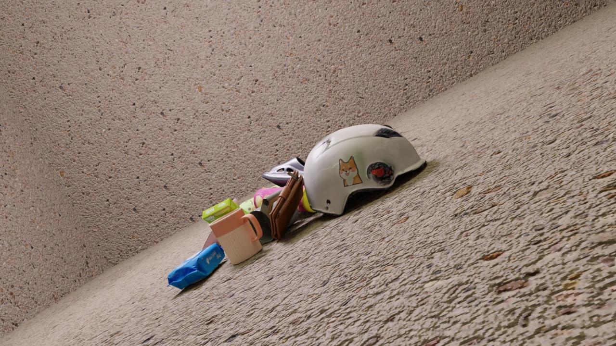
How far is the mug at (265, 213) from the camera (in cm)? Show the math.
Edge pixels: (259, 239), (298, 213)
Physical span ≈ 11.3 cm
Span in pixels = sqrt((298 - 259)^2 + (239 - 213)^2) = 47 px
Focal length ≈ 440 px
Distance from the camera = focal length * physical span / span in pixels = 440 * 11.3 / 47 = 105.8 cm
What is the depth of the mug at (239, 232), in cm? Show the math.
Edge pixels: (227, 213), (252, 256)
Physical span ≈ 11.2 cm
Span in pixels = sqrt((252 - 227)^2 + (256 - 213)^2) = 50 px
Distance from the camera = focal length * physical span / span in pixels = 440 * 11.2 / 50 = 98.6 cm
